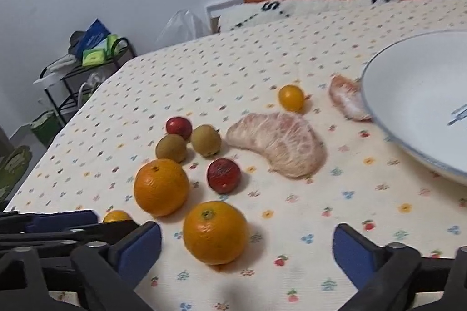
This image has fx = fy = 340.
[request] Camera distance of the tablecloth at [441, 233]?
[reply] Looks like 0.168 m.
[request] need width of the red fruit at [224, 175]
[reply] Something like 0.026 m.
